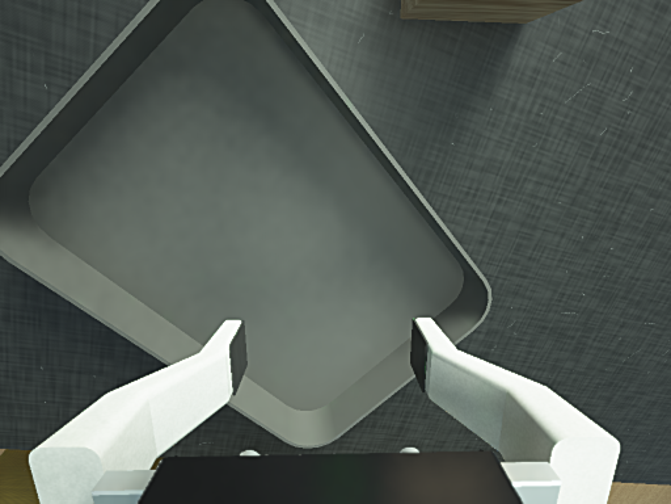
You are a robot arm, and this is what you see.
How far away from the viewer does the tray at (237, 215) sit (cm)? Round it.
The tray at (237, 215) sits about 26 cm away.
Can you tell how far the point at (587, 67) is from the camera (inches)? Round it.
Approximately 11 in.
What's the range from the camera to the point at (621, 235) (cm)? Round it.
Around 33 cm.
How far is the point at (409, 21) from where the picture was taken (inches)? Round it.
Roughly 9 in from the viewpoint.
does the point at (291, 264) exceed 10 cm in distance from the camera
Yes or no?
Yes
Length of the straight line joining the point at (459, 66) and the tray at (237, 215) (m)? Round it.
~0.20 m
